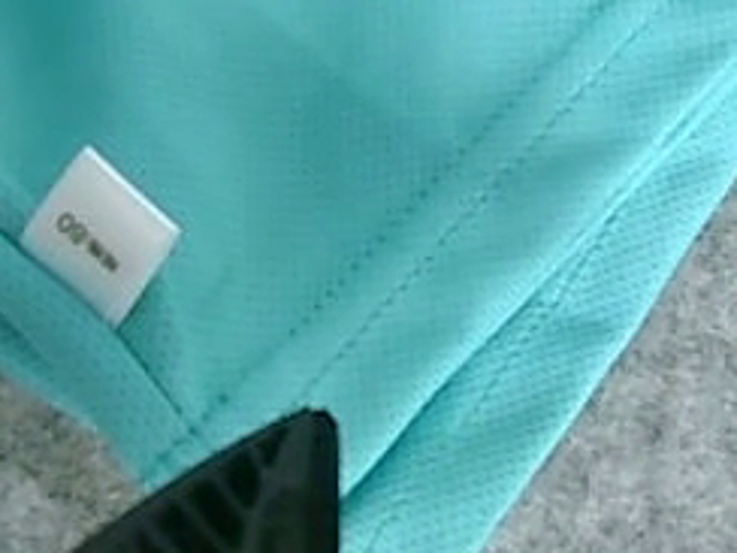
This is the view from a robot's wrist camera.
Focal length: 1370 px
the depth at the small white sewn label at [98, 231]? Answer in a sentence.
The small white sewn label at [98, 231] is at a depth of 16.6 centimetres.
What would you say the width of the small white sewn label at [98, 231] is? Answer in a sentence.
The real width of the small white sewn label at [98, 231] is roughly 1.6 centimetres.
